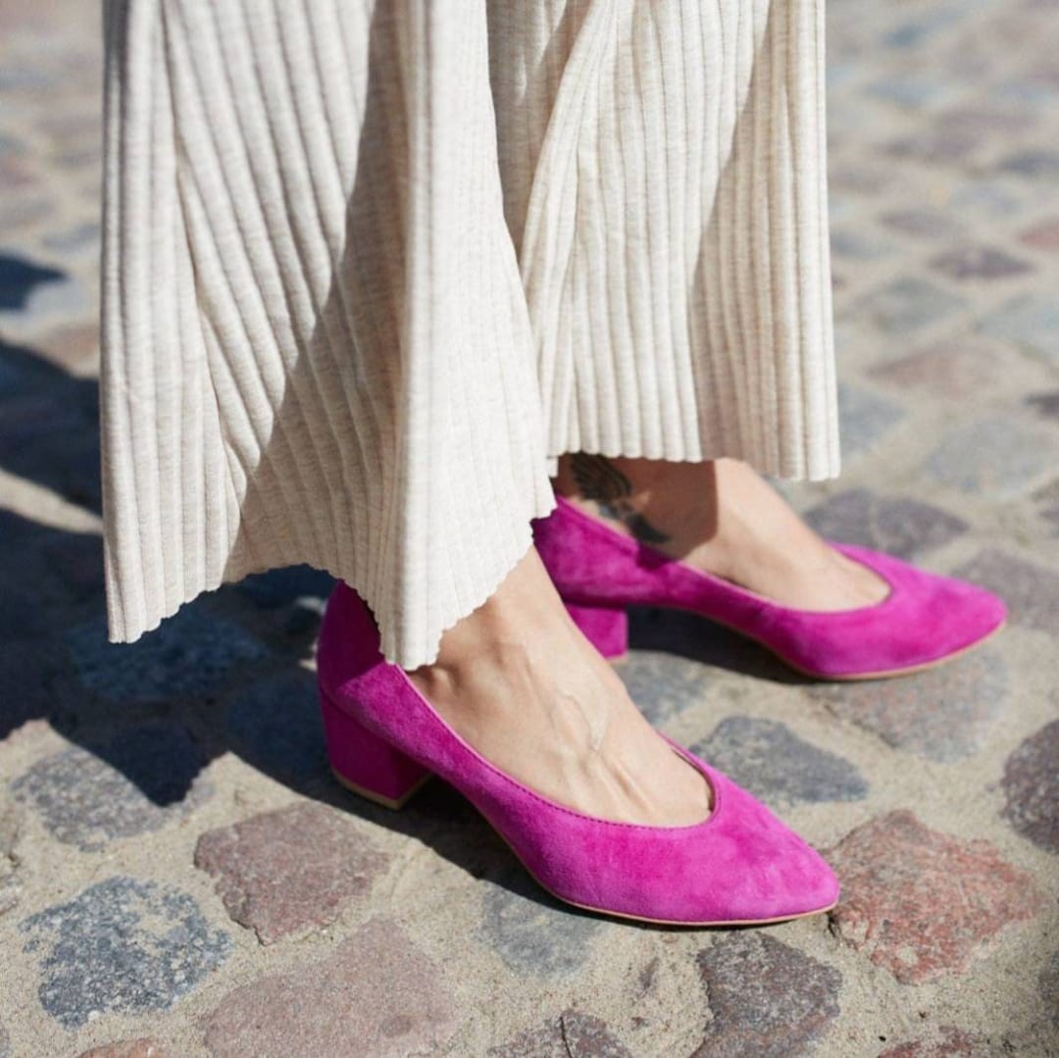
How far back from the lens is the reddish stone at [925, 896]?
=> 91.3 cm
how wide would u say the reddish stone at [925, 896] is
=> 8.5 cm
